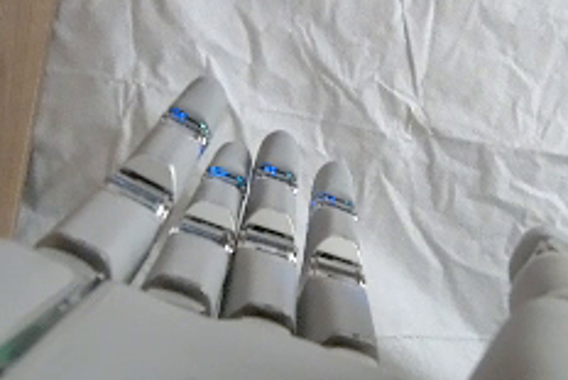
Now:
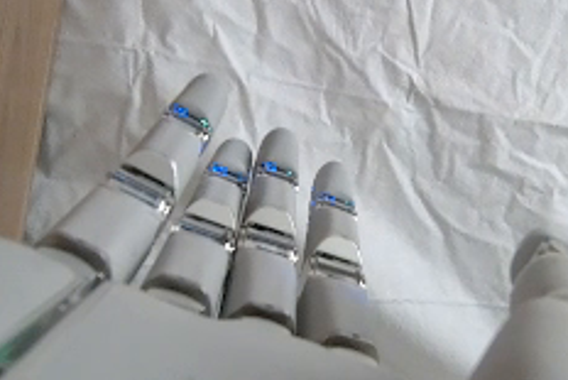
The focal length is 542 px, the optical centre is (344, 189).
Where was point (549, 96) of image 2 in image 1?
[550, 125]
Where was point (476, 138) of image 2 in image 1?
[475, 168]
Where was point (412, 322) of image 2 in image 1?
[412, 359]
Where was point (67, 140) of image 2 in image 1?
[55, 174]
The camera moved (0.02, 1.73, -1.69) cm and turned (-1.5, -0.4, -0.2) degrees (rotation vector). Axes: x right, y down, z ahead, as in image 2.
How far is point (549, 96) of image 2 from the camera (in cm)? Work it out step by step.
Same point in image 1: (550, 125)
Lens distortion: small, but non-square pixels can throw off triangulation
Estimated depth: about 61.7 cm
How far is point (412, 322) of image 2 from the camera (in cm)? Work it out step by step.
Same point in image 1: (412, 359)
Lens distortion: small, but non-square pixels can throw off triangulation
Estimated depth: about 60.3 cm
